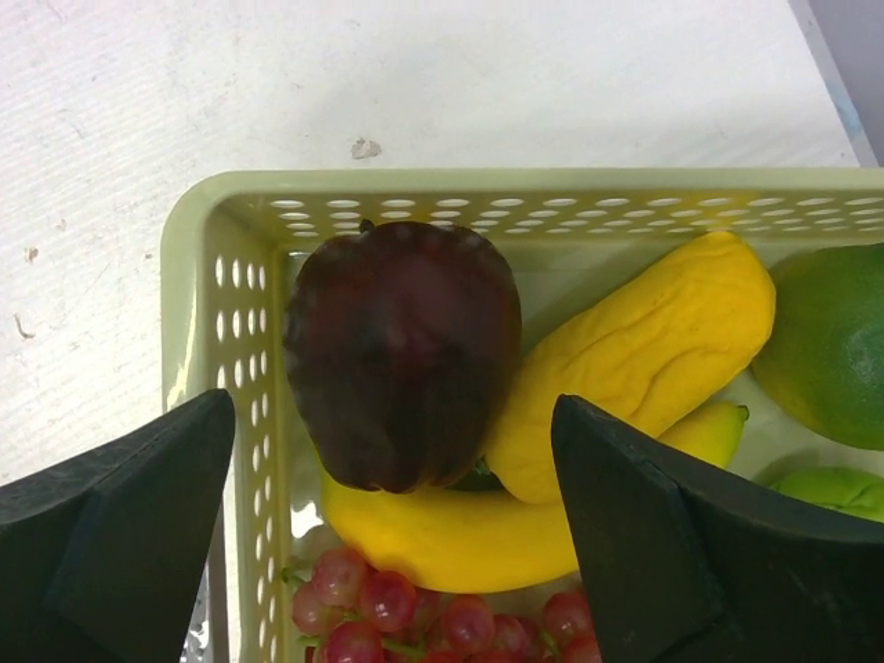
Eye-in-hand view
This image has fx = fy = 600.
Question: If the green round fruit at (858,347) were pushed to the left in the image, would it end up nearer the photo's centre?
Answer: yes

Question: Would it be wrong to deny that the green round fruit at (858,347) is to the left of the dark purple fruit at (402,333), from the camera's perspective?
Answer: no

Question: Suppose you stand behind the camera facing the same way. Which shoulder, left or right, is the basket at (235,220) farther from?
Answer: right

Question: To drag a selection box from the center of the green round fruit at (858,347) to the center of the banana in top-origin pixel coordinates, would the y displacement be positive or negative?
Answer: positive

Question: Cropping slivers off the image's lower edge, which object is lost sooner, the green round fruit at (858,347) or the banana?
Answer: the banana

